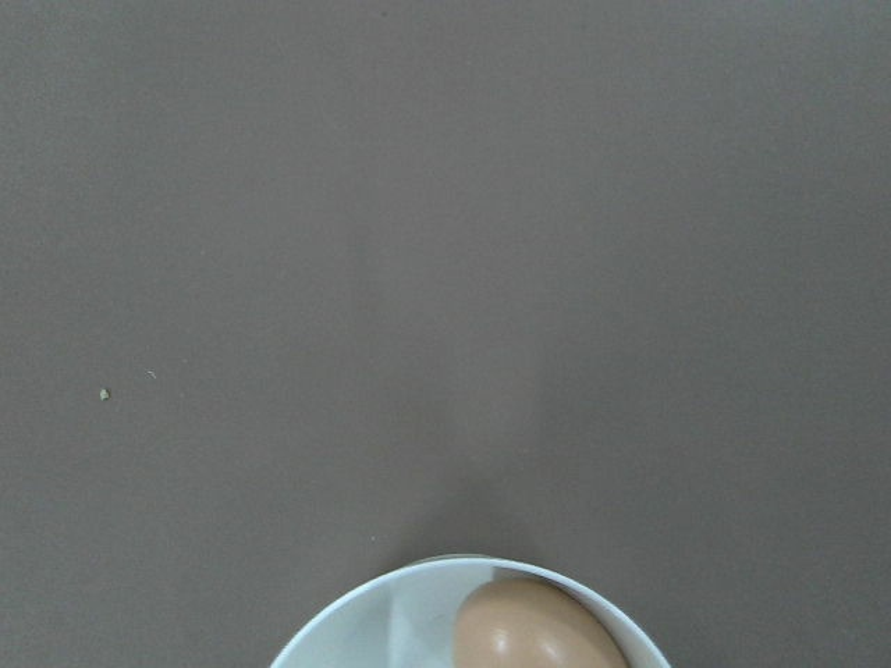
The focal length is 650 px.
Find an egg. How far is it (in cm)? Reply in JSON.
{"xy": [515, 622], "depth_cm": 17.7}
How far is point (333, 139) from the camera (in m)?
0.218
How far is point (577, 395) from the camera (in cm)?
21.5
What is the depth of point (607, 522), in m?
0.213
